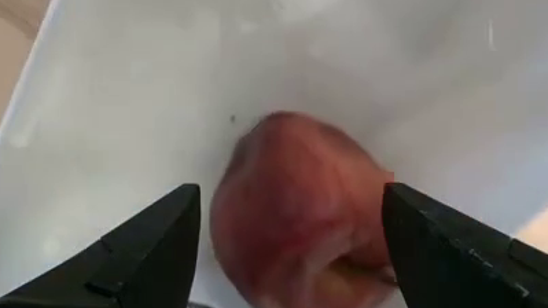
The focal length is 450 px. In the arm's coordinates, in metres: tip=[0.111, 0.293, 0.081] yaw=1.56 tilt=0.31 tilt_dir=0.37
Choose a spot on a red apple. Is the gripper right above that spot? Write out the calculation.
Red apple: at (297, 234)
Where the gripper would land: (263, 56)
Offset right in the image: about 0.001 m
Offset up in the image: about -0.024 m
Image right, in the arm's axes = (cos(yaw), sin(yaw)) = (cos(1.56), sin(1.56)) = (0.011, 1.000)
Image up, in the arm's axes = (-sin(yaw), cos(yaw)) = (-1.000, 0.011)
Move = offset right * image right + offset up * image up = 0.001 * (0.011, 1.000) + (-0.024) * (-1.000, 0.011) = (0.024, 0.001) m
Target = tip + move = (0.111, 0.293) + (0.024, 0.001) = (0.135, 0.294) m
Length of the move = sqrt(0.024^2 + 0.001^2) = 0.024 m
Lined up (within 0.02 m)? 0.024 >= 0.02, so no
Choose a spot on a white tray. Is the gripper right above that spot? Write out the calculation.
White tray: at (462, 17)
Where the gripper would land: (263, 56)
Offset right in the image: about 0.079 m
Offset up in the image: about 0.012 m
Image right, in the arm's axes = (cos(yaw), sin(yaw)) = (cos(1.56), sin(1.56)) = (0.011, 1.000)
Image up, in the arm's axes = (-sin(yaw), cos(yaw)) = (-1.000, 0.011)
Move = offset right * image right + offset up * image up = 0.079 * (0.011, 1.000) + 0.012 * (-1.000, 0.011) = (-0.011, 0.079) m
Target = tip + move = (0.111, 0.293) + (-0.011, 0.079) = (0.100, 0.372) m
Length of the move = sqrt((-0.011)^2 + 0.079^2) = 0.080 m
Lined up (within 0.02 m)? 0.080 >= 0.02, so no
